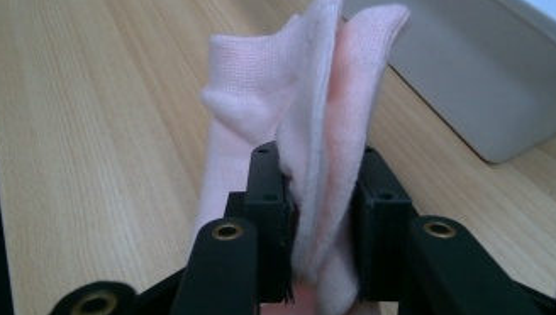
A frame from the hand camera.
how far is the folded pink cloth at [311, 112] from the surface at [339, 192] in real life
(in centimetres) Somewhere around 1.8 cm.
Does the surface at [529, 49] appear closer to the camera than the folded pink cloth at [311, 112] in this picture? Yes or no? No.
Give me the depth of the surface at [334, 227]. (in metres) Roughly 0.079 m from the viewpoint.
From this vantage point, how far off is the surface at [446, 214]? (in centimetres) The depth is 15.8 cm.
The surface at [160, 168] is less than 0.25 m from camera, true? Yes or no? Yes.
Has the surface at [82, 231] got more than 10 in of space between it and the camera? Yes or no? No.
